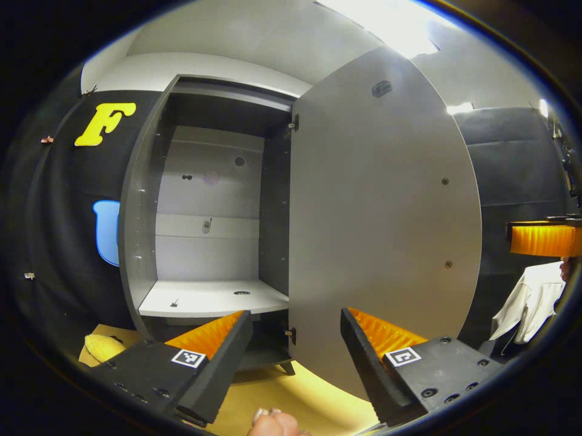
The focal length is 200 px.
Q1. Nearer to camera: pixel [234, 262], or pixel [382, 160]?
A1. Pixel [382, 160].

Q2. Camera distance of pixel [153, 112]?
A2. 283 millimetres.

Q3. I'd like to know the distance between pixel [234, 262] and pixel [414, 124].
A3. 651 millimetres.

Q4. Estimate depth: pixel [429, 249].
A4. 180 millimetres.

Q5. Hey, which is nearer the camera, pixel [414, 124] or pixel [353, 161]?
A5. Pixel [414, 124].

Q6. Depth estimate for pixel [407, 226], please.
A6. 209 millimetres.

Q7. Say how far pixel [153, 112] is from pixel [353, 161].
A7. 432 millimetres.

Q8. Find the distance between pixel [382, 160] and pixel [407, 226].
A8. 110 millimetres.

